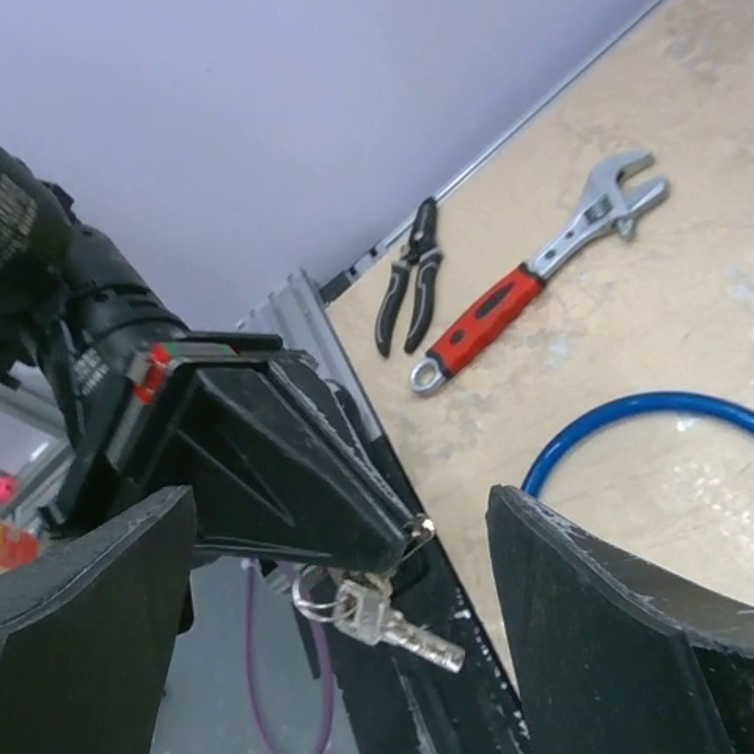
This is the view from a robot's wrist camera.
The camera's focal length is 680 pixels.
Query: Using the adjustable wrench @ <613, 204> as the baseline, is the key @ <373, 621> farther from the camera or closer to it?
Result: Closer.
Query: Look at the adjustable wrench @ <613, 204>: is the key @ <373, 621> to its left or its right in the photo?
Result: Left.
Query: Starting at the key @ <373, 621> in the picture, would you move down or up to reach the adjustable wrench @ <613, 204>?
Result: Up.
